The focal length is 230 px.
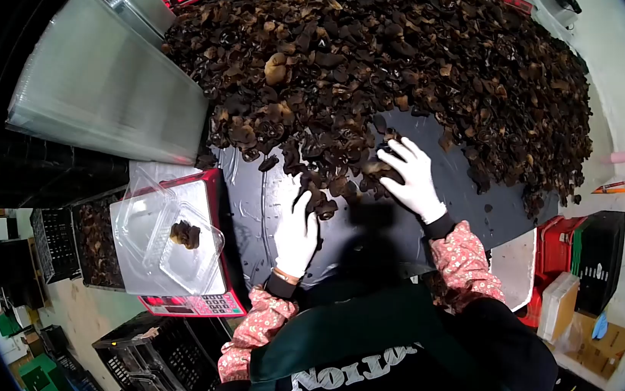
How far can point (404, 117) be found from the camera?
0.500 meters

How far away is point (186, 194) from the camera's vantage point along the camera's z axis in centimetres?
39.5

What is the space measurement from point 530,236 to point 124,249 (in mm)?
1343

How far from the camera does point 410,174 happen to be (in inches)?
16.46

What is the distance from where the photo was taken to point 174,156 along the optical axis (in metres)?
0.417

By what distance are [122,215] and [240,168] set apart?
303mm

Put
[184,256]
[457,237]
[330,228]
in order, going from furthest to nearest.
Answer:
[330,228], [184,256], [457,237]

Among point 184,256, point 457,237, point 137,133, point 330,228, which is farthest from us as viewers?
point 330,228

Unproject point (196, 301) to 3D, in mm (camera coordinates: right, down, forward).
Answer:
(-264, 235, 440)

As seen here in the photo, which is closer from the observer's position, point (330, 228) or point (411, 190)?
point (411, 190)

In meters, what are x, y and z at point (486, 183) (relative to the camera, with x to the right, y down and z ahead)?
(0.430, -0.032, 0.462)

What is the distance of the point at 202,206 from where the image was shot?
397mm

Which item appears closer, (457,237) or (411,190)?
(457,237)

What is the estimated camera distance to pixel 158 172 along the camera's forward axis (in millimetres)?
509

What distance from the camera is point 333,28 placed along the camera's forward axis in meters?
0.351

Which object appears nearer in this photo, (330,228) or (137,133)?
(137,133)

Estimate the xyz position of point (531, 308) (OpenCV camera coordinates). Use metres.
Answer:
(1.296, 0.672, 0.793)

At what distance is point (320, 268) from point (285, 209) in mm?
166

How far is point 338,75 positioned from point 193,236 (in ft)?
1.381

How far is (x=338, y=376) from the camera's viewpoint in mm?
185

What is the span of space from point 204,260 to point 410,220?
441 millimetres

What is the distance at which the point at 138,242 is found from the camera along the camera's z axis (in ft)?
1.292

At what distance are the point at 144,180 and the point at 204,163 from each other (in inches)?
5.74
